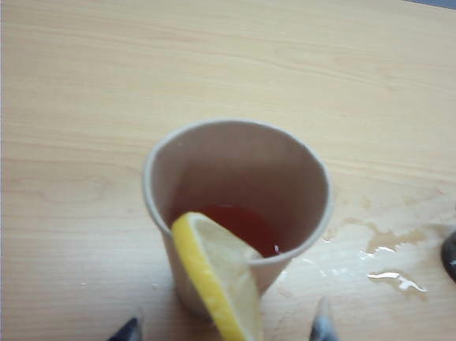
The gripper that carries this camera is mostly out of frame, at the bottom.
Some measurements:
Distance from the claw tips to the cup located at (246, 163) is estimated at 0.099 meters.
